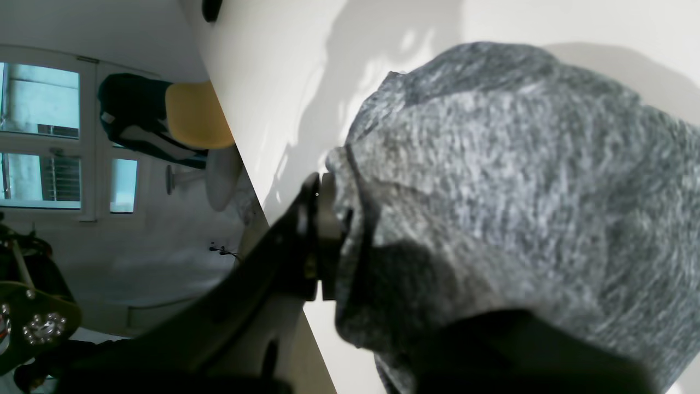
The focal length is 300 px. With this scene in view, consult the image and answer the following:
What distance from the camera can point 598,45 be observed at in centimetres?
15.7

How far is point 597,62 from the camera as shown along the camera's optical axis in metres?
0.16

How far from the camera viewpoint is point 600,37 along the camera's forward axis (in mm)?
157

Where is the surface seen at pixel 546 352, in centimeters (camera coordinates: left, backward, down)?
(-3.1, -4.7, 2.5)

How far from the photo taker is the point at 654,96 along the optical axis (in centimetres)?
13.7

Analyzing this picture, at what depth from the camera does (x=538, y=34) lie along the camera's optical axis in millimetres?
184

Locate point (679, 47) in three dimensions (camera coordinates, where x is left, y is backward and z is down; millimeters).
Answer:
(-148, -131, -67)

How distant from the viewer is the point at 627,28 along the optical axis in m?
0.15

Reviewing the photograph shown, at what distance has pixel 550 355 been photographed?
0.05 m

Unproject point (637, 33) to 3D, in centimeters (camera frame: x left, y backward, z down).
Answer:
(-14.1, -14.4, -8.0)

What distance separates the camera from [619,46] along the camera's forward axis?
0.15 metres

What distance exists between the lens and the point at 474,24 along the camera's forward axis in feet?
0.72
